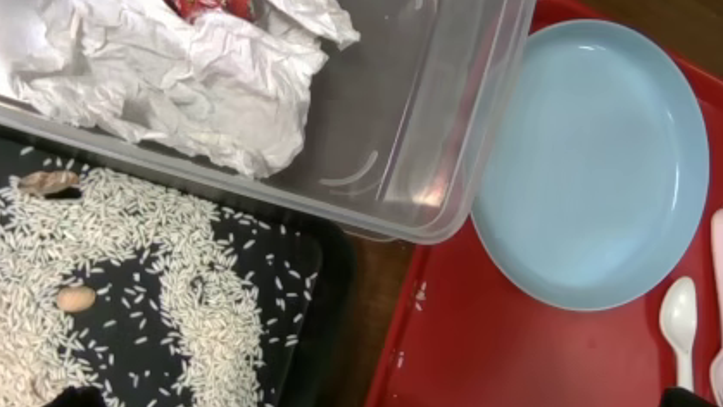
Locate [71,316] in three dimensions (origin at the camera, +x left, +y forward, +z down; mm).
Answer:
(150, 294, 59)

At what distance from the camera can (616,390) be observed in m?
0.38

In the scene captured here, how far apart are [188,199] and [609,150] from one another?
272 millimetres

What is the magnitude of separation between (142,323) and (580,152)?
288mm

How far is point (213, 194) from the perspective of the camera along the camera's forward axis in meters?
0.31

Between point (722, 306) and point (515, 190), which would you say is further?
point (722, 306)

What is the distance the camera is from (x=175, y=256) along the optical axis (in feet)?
1.01

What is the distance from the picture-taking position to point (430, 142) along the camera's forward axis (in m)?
0.33

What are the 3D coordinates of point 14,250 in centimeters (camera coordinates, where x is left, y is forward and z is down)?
(17.4, 28.7, 2.4)

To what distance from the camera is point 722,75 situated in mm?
404

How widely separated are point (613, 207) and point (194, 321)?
0.28m

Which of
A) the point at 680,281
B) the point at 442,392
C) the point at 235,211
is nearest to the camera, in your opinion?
the point at 235,211

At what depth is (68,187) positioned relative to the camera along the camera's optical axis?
29.3 cm

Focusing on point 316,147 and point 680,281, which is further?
point 680,281

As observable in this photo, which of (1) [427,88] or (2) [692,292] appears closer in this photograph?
(1) [427,88]

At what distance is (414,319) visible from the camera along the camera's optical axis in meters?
0.34

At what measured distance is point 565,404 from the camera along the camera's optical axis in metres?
0.37

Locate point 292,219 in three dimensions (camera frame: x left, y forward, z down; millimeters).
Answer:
(39, 319, 9)

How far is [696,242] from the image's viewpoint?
0.40 m

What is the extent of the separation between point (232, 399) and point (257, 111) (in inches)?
6.34

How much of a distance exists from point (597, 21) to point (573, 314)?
19.2cm

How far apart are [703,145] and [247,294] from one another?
12.38 inches

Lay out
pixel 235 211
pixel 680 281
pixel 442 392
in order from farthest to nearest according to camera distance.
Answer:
pixel 680 281 > pixel 442 392 > pixel 235 211
